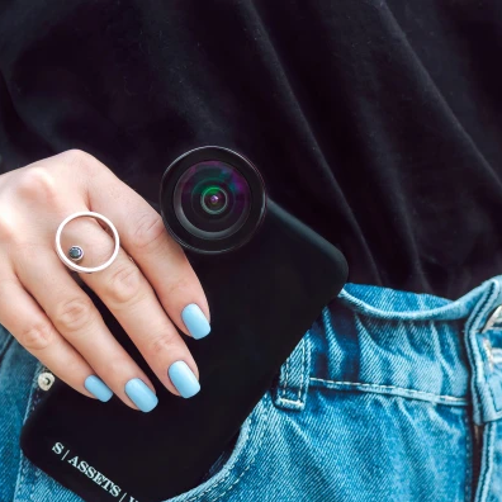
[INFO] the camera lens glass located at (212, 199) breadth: 3.1 cm
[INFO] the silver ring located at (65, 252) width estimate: 2.5 cm
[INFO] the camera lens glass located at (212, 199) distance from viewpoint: 35.7 cm
